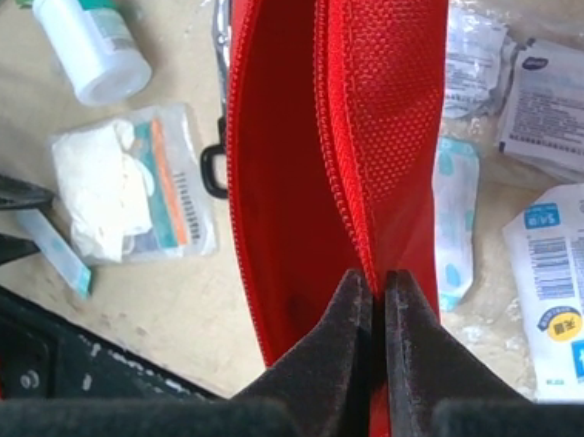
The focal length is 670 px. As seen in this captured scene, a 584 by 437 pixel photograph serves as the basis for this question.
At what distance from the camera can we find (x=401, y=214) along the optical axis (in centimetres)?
13.2

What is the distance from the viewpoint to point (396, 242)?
13.4 centimetres

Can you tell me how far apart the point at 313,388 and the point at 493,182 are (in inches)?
9.75

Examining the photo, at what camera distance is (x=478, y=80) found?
0.303 m

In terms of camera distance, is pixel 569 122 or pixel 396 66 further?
pixel 569 122

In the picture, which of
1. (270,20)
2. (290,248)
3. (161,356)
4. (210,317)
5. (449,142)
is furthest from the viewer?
(161,356)

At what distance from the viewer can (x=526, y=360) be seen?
1.043ft

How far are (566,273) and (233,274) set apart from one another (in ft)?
0.675

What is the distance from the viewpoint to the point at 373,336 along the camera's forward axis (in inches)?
4.30

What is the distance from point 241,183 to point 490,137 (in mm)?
180

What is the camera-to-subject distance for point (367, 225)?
12.5 centimetres

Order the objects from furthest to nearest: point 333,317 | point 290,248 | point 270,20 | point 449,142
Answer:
point 449,142 → point 290,248 → point 270,20 → point 333,317

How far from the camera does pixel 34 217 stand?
0.509 meters

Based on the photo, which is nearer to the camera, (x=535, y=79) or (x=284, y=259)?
(x=284, y=259)

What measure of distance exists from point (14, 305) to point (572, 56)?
17.83 inches

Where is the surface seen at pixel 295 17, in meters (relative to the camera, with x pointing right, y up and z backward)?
(0.001, 0.041, -0.137)

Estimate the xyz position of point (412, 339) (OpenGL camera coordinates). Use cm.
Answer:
(1.8, -1.8, -9.9)

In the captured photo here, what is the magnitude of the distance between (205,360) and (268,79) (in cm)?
32.2

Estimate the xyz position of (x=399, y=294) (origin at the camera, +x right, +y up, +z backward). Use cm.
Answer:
(2.0, -1.4, -12.0)

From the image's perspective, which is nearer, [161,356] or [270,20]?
[270,20]

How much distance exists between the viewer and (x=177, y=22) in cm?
41.1

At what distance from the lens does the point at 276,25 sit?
5.51 inches

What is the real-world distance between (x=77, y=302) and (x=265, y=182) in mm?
385
